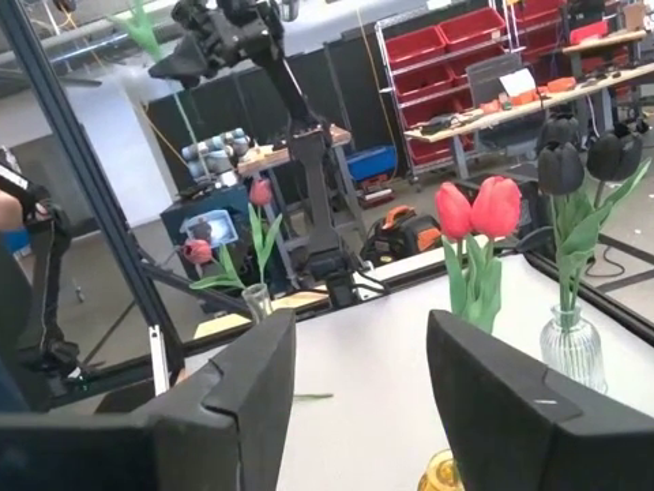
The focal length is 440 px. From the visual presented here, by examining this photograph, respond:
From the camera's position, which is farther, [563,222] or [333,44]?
[333,44]

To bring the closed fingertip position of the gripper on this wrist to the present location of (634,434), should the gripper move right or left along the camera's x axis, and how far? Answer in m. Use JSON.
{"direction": "right", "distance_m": 0.023}

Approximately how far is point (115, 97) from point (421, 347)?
515.3 cm

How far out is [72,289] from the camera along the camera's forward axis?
4629 millimetres

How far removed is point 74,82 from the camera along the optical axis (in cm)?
477.2

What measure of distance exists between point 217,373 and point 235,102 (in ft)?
15.059

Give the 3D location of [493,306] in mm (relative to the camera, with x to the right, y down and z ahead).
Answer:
(132, 48, 350)

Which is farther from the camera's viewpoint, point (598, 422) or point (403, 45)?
point (403, 45)

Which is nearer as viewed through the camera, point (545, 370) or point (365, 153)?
point (545, 370)

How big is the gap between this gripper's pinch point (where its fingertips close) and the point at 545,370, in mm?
45

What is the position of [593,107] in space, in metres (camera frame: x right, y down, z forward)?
(2.029, -1.054, 3.366)

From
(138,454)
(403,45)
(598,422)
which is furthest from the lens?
(403,45)

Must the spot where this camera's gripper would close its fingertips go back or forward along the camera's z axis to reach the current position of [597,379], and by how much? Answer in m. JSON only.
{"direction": "forward", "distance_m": 0.379}

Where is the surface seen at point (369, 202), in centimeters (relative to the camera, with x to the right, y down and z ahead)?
(41.6, -41.7, 431.6)

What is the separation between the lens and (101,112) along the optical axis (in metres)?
4.846

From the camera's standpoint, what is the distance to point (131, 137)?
192.00 inches

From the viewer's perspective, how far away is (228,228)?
9.428 feet

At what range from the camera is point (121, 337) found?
333.0 centimetres

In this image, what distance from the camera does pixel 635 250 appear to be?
7.762 ft

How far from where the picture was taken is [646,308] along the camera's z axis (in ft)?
6.268

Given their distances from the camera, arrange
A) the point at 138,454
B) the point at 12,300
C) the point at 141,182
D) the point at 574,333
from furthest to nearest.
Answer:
the point at 141,182 > the point at 12,300 > the point at 574,333 > the point at 138,454

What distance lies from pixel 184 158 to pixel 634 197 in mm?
3006

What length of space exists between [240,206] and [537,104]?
7.103 feet

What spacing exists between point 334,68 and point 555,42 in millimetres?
2120

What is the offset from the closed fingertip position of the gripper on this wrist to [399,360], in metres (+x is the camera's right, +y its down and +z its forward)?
(0.103, 0.159, 0.573)

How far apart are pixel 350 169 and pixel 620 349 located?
3.958m

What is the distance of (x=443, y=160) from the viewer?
4315mm
